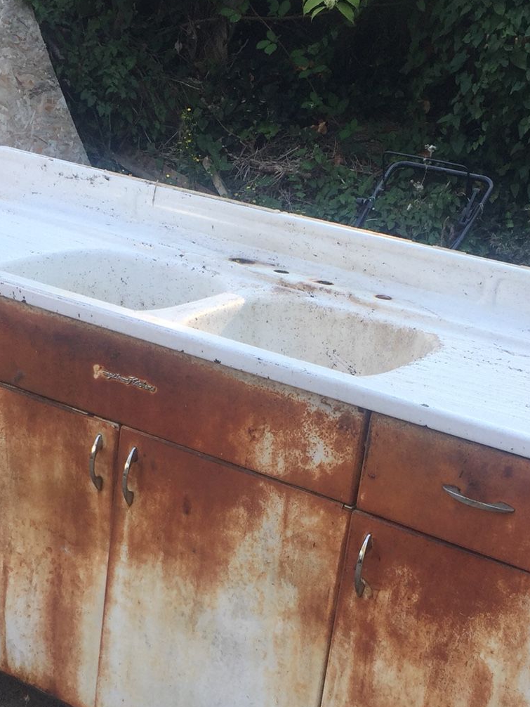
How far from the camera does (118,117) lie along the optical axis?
6416mm

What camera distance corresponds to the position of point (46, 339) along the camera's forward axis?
2734mm

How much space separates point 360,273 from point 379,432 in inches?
43.4

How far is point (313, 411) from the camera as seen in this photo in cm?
233

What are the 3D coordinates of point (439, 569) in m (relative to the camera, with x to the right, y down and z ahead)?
(0.37, 0.46, 2.21)

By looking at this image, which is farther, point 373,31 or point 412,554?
point 373,31

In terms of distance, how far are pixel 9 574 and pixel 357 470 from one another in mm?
1227

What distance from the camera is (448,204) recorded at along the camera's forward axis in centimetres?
573

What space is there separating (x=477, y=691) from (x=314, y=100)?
4.73 m

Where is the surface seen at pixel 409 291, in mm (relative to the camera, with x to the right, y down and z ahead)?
(426, -179, 3150)

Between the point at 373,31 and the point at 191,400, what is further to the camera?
the point at 373,31

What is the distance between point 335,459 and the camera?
2.31m

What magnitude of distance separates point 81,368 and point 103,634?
2.40ft

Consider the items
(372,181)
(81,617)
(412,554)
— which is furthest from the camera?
(372,181)

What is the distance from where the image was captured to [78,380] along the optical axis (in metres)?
2.70

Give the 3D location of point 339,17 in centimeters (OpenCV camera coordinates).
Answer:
(43, -190, 630)

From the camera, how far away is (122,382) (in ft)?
8.59

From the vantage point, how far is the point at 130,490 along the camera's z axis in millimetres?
2645

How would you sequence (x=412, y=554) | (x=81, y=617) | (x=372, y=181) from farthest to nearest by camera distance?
1. (x=372, y=181)
2. (x=81, y=617)
3. (x=412, y=554)

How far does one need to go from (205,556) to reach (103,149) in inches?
169

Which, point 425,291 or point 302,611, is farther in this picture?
point 425,291

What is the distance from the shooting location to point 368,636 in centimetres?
233

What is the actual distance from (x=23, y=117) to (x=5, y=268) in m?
2.99
